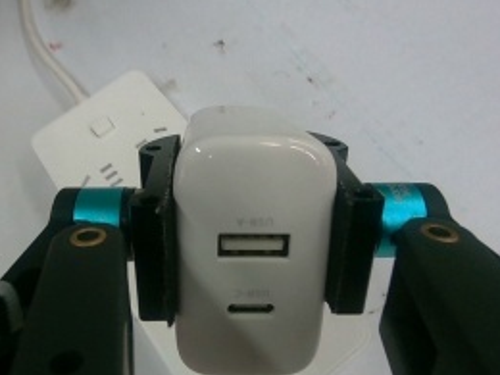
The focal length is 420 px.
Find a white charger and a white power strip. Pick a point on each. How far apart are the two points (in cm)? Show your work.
White charger: pixel (254, 168), depth ≈ 8.5 cm
White power strip: pixel (87, 145), depth ≈ 25.7 cm
Gap in the image plane ≈ 8.6 cm
Depth gap = 25.7 − 8.5 = 17.2 cm
Distance = √(gap in the image plane² + depth gap²) = √(8.6² + 17.2²) = 19.2 cm
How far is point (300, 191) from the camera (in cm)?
8.6
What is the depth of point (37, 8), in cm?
36.6
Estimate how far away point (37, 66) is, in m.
0.336
